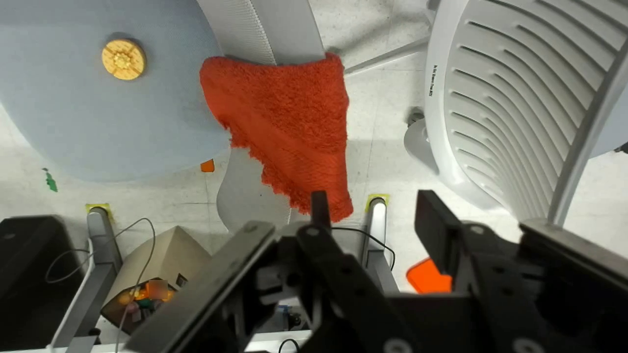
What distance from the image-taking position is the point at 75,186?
127.5 centimetres

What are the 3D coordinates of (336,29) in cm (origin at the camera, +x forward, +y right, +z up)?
(111.3, 7.2, 45.4)

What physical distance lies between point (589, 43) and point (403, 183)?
1123 mm

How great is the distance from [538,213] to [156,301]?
4.199 feet

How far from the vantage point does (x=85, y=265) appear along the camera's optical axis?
54.28 inches

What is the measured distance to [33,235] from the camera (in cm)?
122.3

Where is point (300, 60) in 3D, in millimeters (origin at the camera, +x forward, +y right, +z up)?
(288, -10, 93)

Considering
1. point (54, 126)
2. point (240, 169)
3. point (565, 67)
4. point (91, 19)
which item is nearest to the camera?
point (565, 67)

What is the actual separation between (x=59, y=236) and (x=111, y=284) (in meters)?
0.26

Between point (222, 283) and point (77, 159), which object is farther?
point (77, 159)

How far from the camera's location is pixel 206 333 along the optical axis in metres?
0.08

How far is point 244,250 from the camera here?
0.11m

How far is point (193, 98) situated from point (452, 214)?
0.68 m

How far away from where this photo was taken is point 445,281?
1657mm

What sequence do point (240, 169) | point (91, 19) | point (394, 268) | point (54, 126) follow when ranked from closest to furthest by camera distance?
point (240, 169)
point (91, 19)
point (54, 126)
point (394, 268)

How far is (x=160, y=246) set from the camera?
1324 millimetres

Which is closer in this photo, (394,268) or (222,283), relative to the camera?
(222,283)

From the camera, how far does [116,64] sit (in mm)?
657

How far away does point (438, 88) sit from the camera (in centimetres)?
63.5

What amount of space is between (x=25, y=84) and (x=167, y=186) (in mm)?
677

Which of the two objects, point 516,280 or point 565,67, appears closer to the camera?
point 516,280

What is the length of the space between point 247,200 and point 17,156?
44.91 inches

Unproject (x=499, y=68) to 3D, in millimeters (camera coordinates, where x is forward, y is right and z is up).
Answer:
(504, 261, 151)
